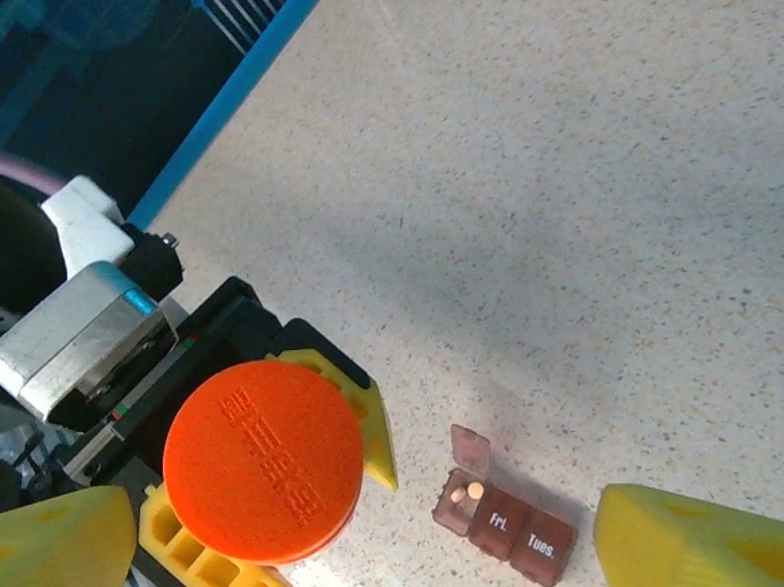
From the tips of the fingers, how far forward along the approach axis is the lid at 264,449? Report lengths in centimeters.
3.3
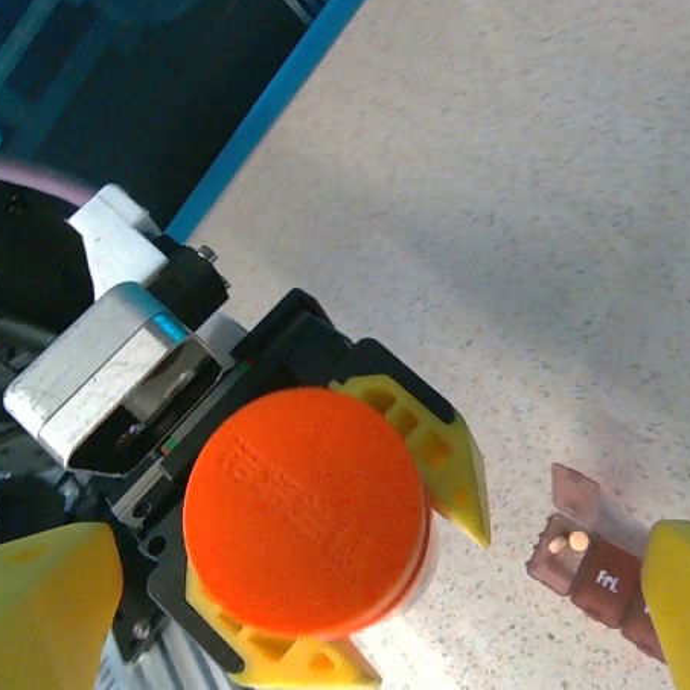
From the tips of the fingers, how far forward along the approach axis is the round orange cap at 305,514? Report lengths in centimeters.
2.2
